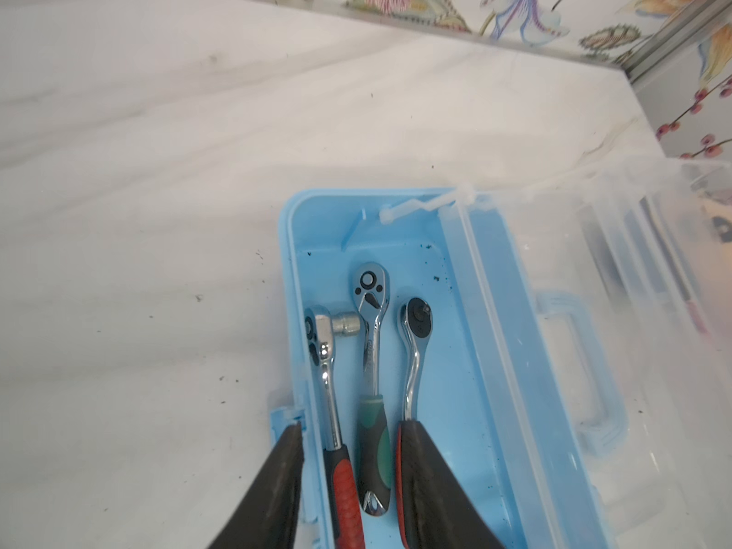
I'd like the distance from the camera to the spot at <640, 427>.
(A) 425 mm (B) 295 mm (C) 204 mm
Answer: B
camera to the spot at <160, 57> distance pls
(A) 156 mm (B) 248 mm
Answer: B
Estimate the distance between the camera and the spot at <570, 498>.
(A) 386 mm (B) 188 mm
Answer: B
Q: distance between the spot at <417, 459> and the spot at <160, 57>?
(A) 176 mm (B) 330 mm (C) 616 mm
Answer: B
